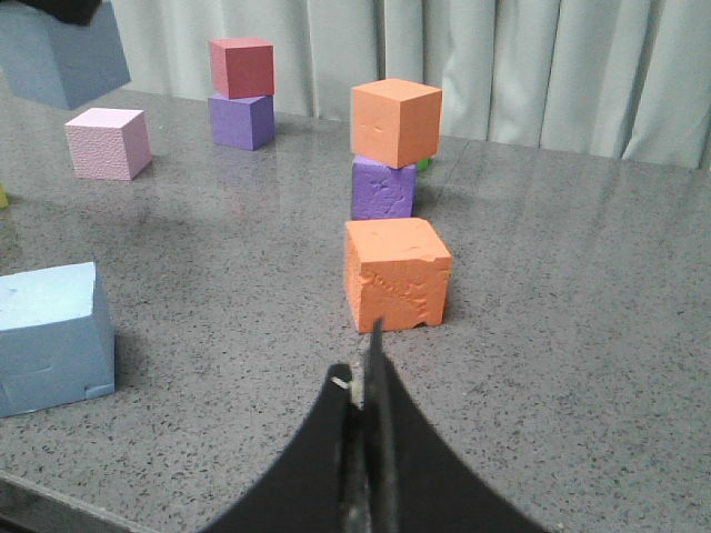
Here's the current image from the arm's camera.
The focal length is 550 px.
Quick sanity check: the point at 74,436 more than 20 inches out from the camera?
Answer:
Nope
Let me know the depth of the point at 493,322. (Unit: inches)
Answer:
Around 15.8 inches
At what distance from the camera does the point at 284,205 appear? (Unit: inches)
Answer:
Around 22.1 inches
Guess how far the point at 634,389 is from the lens. (Unit: inches)
Answer:
Around 13.7 inches
The point at 277,453 farther than the point at 398,508 by? (Unit: inches)
Answer:
Around 9.1 inches
Give me the depth of the point at 617,138. (Unit: inches)
Answer:
Around 27.7 inches
